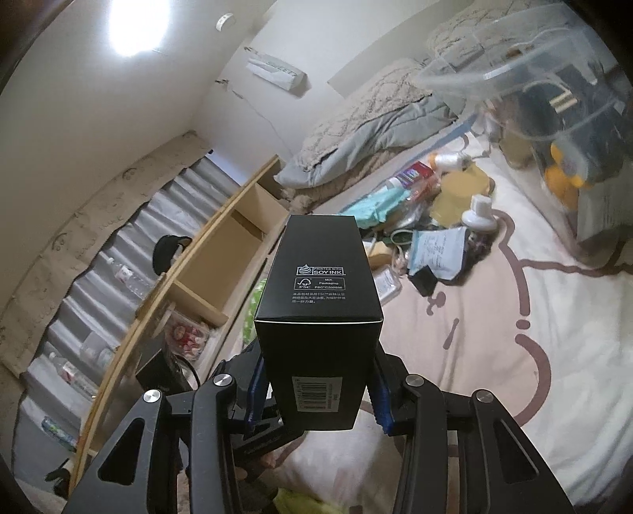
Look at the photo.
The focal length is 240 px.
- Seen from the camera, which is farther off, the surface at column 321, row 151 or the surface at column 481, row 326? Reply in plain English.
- As for the surface at column 321, row 151 and the surface at column 481, row 326, the farther away is the surface at column 321, row 151.
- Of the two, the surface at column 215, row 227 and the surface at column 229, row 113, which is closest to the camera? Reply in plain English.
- Of the surface at column 215, row 227 and the surface at column 229, row 113, the camera is closer to the surface at column 215, row 227.
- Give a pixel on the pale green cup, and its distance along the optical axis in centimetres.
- I can't answer that: there isn't a pale green cup in the photo.
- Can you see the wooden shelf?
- Yep.
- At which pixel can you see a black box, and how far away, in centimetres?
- column 319, row 301, 8.0 centimeters
